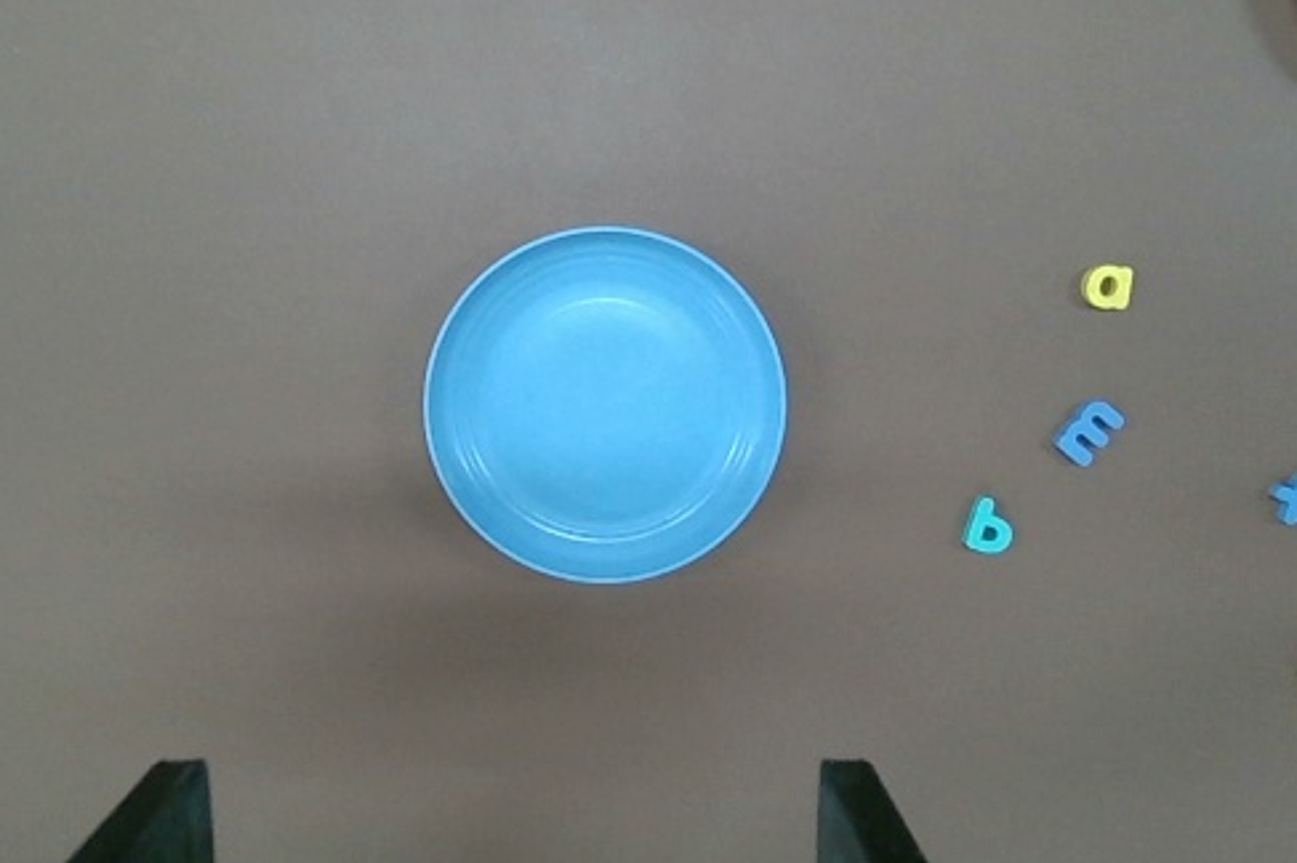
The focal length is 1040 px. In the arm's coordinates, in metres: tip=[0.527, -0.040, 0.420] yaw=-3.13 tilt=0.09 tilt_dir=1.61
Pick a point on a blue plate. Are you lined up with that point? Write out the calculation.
Blue plate: pixel (608, 392)
Going straight down, the gripper lands at: (563, 371)
Gap right in the picture: about 0.025 m
Gap up in the picture: about -0.012 m
Picture right, in the arm's axes = (cos(yaw), sin(yaw)) = (cos(-3.13), sin(-3.13)) = (-1.000, -0.012)
Picture up, in the arm's axes = (-sin(yaw), cos(yaw)) = (0.012, -1.000)
Move = gap right * picture right + gap up * picture up = 0.025 * (-1.000, -0.012) + (-0.012) * (0.012, -1.000) = (-0.025, 0.012) m
Target = tip + move = (0.527, -0.040) + (-0.025, 0.012) = (0.502, -0.028) m
Distance to move = sqrt((-0.025)^2 + 0.012^2) = 0.028 m
Lined up (within 0.02 m)? 0.028 >= 0.02, so no
